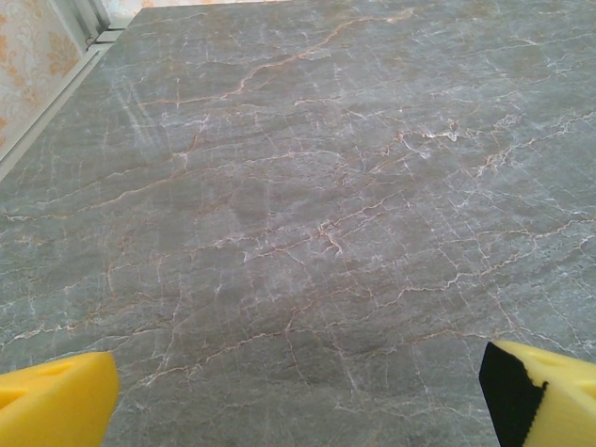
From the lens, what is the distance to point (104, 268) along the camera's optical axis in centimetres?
19.7

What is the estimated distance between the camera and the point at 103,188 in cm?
23.5

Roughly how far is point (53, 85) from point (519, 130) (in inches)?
17.73

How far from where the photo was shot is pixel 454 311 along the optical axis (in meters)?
0.166

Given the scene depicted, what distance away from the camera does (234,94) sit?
0.939 feet

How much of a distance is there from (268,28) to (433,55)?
6.12 inches

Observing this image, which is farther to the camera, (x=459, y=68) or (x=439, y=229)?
(x=459, y=68)

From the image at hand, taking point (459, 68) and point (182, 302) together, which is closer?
point (182, 302)

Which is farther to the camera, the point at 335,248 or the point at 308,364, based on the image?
the point at 335,248

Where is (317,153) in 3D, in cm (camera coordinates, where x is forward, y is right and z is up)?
(23.7, 1.3, 4.4)

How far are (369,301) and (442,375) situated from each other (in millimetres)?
42

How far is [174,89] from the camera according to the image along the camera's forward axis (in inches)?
11.76

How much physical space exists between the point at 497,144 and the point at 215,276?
7.31 inches

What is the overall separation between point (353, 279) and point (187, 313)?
0.267ft

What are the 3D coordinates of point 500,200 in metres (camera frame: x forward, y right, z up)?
(0.201, 0.110, 0.012)

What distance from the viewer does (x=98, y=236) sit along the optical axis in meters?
0.211

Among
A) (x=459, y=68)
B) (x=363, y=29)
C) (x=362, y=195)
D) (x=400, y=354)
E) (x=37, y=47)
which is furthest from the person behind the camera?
(x=37, y=47)

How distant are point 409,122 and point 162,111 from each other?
182mm

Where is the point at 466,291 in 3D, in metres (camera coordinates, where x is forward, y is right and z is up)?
(0.171, 0.078, -0.031)

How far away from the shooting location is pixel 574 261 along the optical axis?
6.92 inches

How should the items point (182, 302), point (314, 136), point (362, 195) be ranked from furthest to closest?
point (314, 136) → point (362, 195) → point (182, 302)

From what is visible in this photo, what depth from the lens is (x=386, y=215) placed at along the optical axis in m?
0.202

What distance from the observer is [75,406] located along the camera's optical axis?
7.8cm
